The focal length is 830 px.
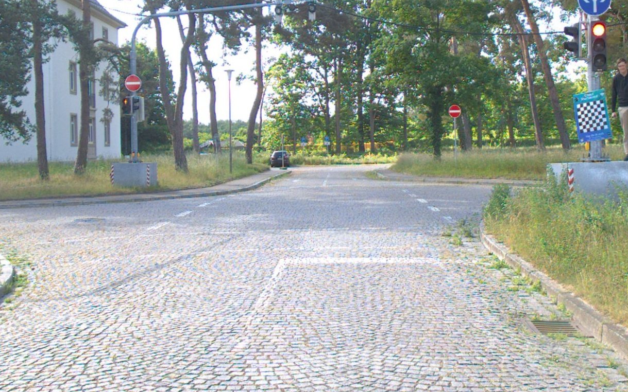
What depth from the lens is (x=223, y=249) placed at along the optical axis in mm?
13205

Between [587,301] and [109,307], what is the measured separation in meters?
4.74

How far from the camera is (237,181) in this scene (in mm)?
40779

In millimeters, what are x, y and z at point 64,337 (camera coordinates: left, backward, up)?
(2149, -7370, -1158)

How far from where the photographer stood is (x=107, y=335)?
7290mm

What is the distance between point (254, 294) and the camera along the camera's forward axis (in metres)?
8.89

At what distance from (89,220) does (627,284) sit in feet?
47.7

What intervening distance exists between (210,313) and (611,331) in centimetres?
361

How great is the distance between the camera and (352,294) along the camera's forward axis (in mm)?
8733

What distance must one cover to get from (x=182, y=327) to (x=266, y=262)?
3.97 metres

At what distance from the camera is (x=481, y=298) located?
28.0ft

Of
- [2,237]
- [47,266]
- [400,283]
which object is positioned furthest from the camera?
[2,237]

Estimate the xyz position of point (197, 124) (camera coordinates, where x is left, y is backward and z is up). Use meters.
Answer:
(7.09, -51.04, 4.18)

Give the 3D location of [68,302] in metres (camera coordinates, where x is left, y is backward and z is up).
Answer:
(2.64, -9.20, -1.09)

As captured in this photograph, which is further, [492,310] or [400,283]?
[400,283]

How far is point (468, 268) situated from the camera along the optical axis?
10.9 metres

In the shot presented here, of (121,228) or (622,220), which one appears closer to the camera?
(622,220)

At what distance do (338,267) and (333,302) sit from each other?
7.67 ft

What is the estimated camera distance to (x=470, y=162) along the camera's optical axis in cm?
3941

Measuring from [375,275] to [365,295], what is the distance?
4.44ft

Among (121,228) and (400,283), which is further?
(121,228)

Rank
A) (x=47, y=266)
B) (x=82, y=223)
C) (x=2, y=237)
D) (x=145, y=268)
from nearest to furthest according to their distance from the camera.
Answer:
(x=145, y=268) → (x=47, y=266) → (x=2, y=237) → (x=82, y=223)

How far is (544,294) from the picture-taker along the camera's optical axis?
901 cm
